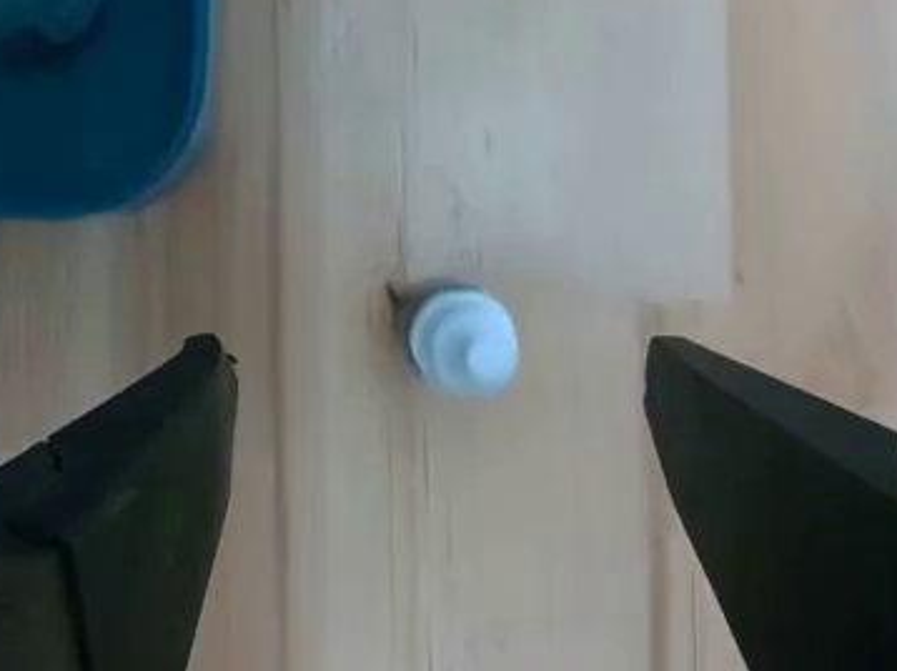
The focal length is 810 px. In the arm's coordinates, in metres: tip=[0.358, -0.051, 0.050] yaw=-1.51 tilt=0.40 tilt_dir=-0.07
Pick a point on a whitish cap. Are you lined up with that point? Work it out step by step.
Whitish cap: pixel (457, 336)
Where the gripper would land: (422, 345)
Offset right in the image: about 0.004 m
Offset up in the image: about 0.002 m
Image right, in the arm's axes = (cos(yaw), sin(yaw)) = (cos(-1.51), sin(-1.51)) = (0.061, -0.998)
Image up, in the arm's axes = (-sin(yaw), cos(yaw)) = (0.998, 0.061)
Move = offset right * image right + offset up * image up = 0.004 * (0.061, -0.998) + 0.002 * (0.998, 0.061) = (0.002, -0.004) m
New position = tip + move = (0.358, -0.051) + (0.002, -0.004) = (0.360, -0.055) m
Length of the move = sqrt(0.002^2 + (-0.004)^2) = 0.004 m
Lined up (within 0.02 m)? 0.004 < 0.02, so yes
